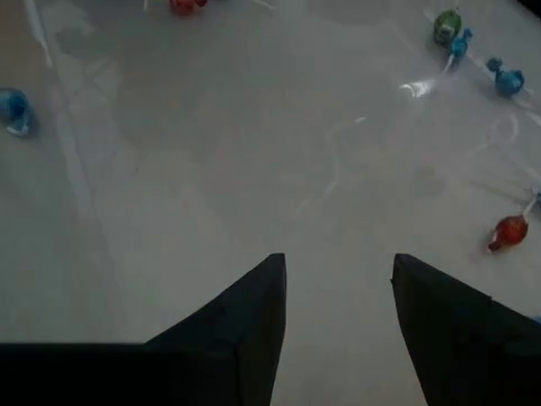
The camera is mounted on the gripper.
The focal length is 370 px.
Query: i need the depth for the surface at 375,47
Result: 13.7in or so.
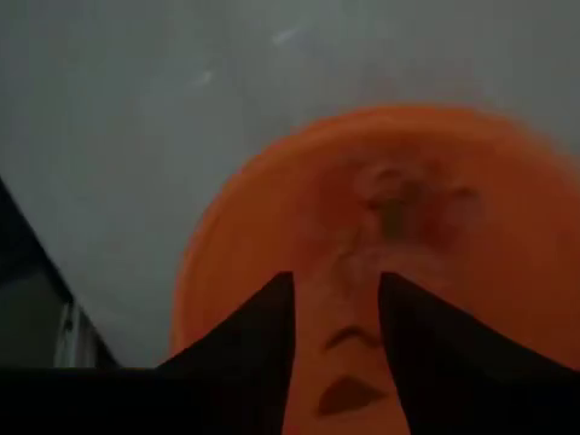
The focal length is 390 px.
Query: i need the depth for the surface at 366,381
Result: 7.8in or so.
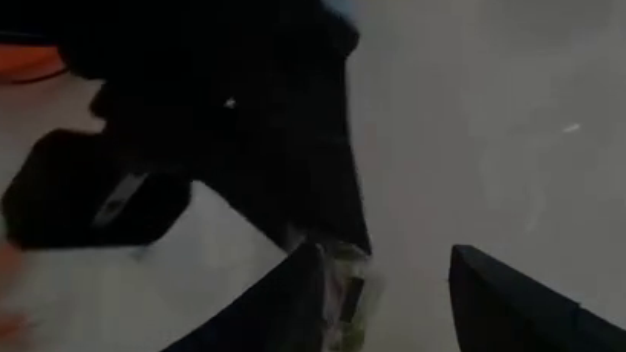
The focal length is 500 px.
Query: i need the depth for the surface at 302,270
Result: 3.5in or so.
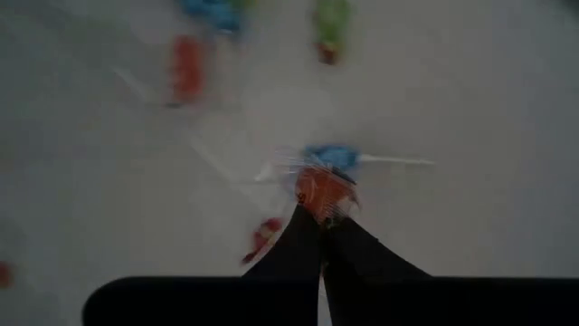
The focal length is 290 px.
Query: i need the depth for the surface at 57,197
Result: 10.7in or so.
